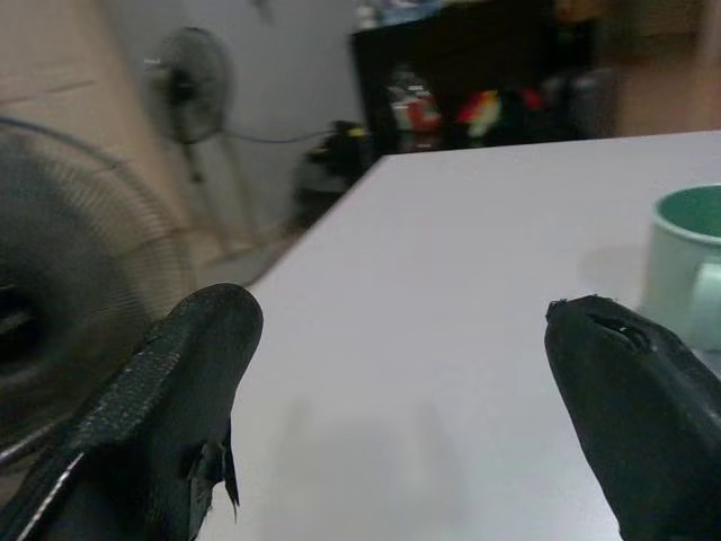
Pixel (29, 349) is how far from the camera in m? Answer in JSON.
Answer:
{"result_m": 0.531}
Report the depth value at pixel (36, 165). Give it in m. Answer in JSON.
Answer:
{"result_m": 0.503}
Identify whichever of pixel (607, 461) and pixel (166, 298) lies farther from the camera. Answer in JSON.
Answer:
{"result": "pixel (166, 298)"}
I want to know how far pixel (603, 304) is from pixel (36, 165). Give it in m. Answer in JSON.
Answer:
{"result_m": 0.596}
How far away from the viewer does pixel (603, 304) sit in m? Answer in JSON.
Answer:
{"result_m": 0.084}
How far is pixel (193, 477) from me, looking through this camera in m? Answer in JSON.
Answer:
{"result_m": 0.069}
